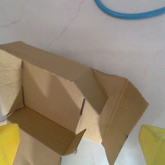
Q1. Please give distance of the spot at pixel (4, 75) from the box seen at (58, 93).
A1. Looks like 103 mm.

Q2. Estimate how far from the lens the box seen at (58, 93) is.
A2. 252 mm, roughly.

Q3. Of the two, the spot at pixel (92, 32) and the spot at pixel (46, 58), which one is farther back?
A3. The farther one is the spot at pixel (92, 32).

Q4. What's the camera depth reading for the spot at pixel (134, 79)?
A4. Its depth is about 241 mm.

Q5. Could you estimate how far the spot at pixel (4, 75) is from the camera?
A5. Roughly 242 mm.

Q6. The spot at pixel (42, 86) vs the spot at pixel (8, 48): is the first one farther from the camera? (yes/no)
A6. Yes.

